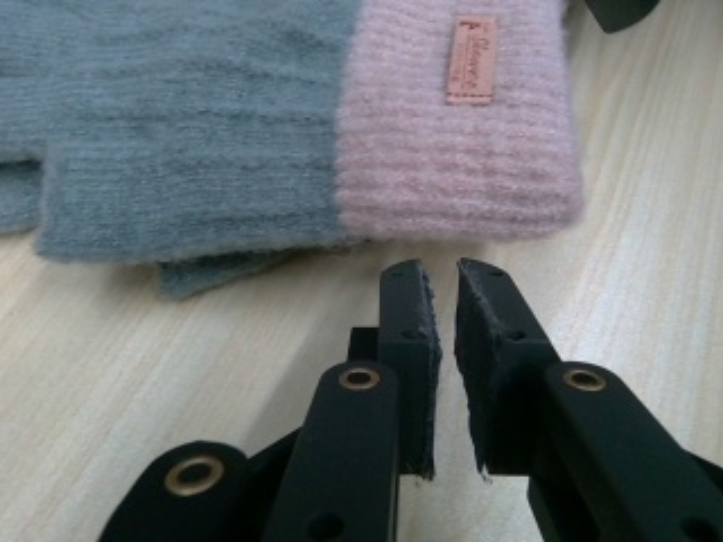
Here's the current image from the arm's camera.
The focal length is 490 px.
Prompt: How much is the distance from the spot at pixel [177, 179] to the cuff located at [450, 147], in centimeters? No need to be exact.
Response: 6 centimeters

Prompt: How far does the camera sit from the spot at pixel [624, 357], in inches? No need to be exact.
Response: 5 inches

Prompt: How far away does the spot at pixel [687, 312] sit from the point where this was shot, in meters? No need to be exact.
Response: 0.13 meters

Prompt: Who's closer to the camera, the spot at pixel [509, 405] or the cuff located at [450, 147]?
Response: The spot at pixel [509, 405]

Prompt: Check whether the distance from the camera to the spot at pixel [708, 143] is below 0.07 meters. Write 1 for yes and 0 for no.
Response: 0

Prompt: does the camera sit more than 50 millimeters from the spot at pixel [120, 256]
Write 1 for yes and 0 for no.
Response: 1

